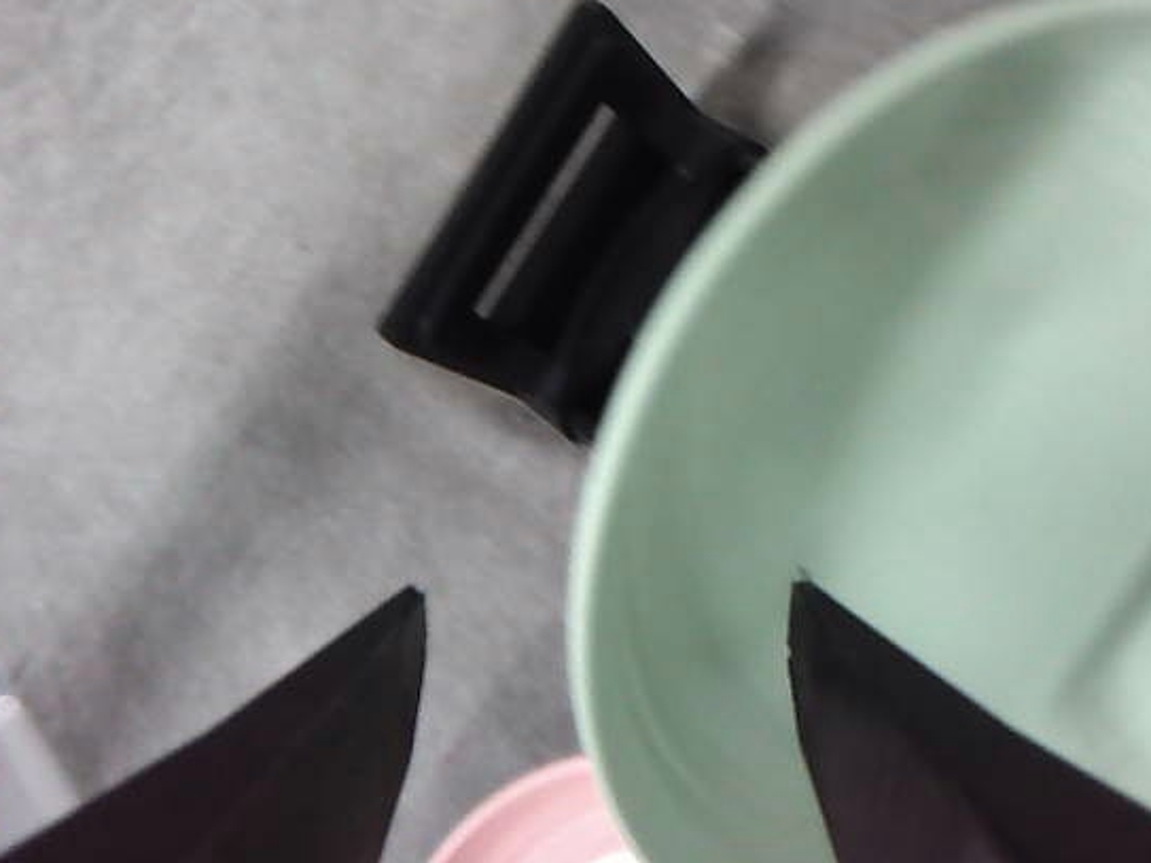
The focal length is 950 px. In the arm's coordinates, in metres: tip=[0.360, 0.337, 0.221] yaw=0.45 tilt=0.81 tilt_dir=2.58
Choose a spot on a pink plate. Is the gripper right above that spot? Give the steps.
Pink plate: at (539, 840)
Spot straight below the gripper: (909, 649)
Error right in the picture ≈ -0.116 m
Error up in the picture ≈ -0.058 m
Picture right, in the arm's axes = (cos(yaw), sin(yaw)) = (cos(0.45), sin(0.45)) = (0.900, 0.435)
Picture up, in the arm's axes = (-sin(yaw), cos(yaw)) = (-0.435, 0.900)
Move = error right × picture right + error up × picture up = -0.116 × (0.900, 0.435) + (-0.058) × (-0.435, 0.900) = (-0.079, -0.103) m
New position = tip + move = (0.360, 0.337) + (-0.079, -0.103) = (0.281, 0.234) m
Distance to move = √((-0.079)² + (-0.103)²) = 0.130 m
Lined up (within 0.02 m)? 0.130 ≥ 0.02, so no
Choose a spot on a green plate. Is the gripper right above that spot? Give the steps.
Green plate: at (946, 378)
Spot straight below the gripper: (909, 649)
Error right in the picture ≈ 0.031 m
Error up in the picture ≈ 0.052 m
Picture right, in the arm's axes = (cos(yaw), sin(yaw)) = (cos(0.45), sin(0.45)) = (0.900, 0.435)
Picture up, in the arm's axes = (-sin(yaw), cos(yaw)) = (-0.435, 0.900)
Move = error right × picture right + error up × picture up = 0.031 × (0.900, 0.435) + 0.052 × (-0.435, 0.900) = (0.005, 0.060) m
New position = tip + move = (0.360, 0.337) + (0.005, 0.060) = (0.365, 0.397) m
Distance to move = √(0.005² + 0.060²) = 0.060 m
Lined up (within 0.02 m)? 0.060 ≥ 0.02, so no
